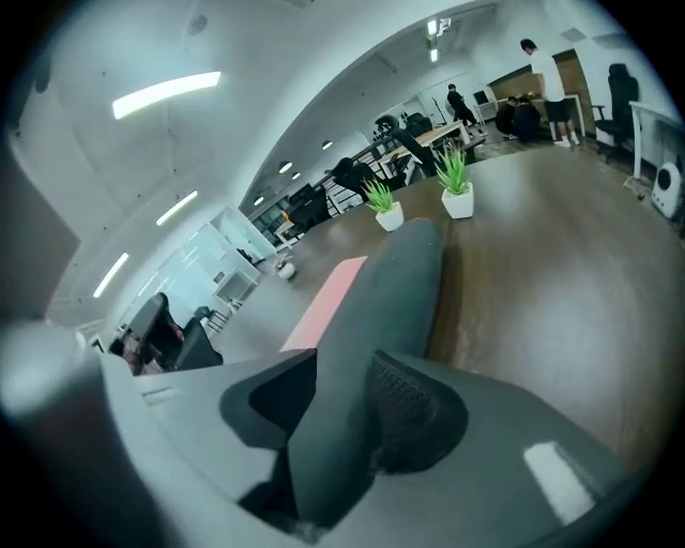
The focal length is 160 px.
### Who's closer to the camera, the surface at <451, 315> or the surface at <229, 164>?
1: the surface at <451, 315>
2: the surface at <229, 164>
1

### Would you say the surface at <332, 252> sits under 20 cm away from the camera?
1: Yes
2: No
2

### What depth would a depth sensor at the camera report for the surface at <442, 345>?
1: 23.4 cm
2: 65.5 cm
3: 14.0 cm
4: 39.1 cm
3

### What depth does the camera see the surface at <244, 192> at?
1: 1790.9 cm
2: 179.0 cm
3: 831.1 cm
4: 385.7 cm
4

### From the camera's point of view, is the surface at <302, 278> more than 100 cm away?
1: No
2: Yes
1

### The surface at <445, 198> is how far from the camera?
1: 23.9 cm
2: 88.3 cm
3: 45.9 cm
1

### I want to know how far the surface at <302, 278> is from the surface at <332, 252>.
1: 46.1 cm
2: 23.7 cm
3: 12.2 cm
3

